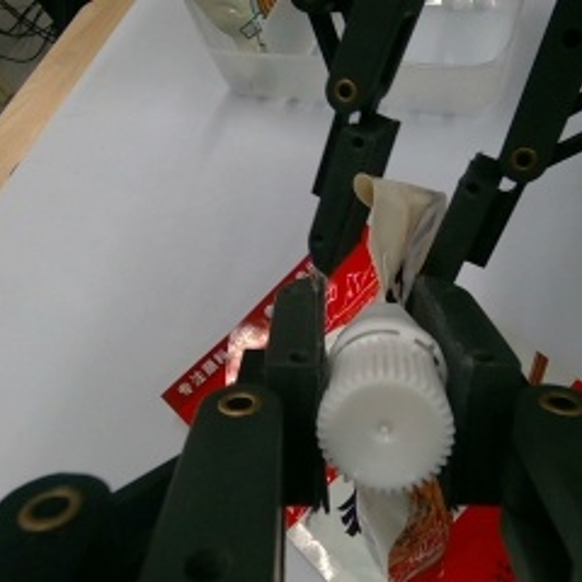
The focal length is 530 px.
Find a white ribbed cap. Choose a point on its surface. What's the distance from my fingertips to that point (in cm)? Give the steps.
Where the fingertips would meet: at (358, 325), depth: about 11.4 cm
White ribbed cap: at (386, 430), depth: about 7.7 cm
Forward = object depth - fingertip depth = 7.7 - 11.4 = -3.7 cm
Right of the fingertips: about 0.1 cm
Down from the fingertips: about 1.3 cm
Straight-line distance = sqrt(forward^2 + right^2 + down^2) = sqrt((-3.7)^2 + 0.1^2 + 1.3^2) = 3.9 cm
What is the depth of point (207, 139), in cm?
41.2
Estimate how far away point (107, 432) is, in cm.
30.8
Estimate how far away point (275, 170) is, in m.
0.382
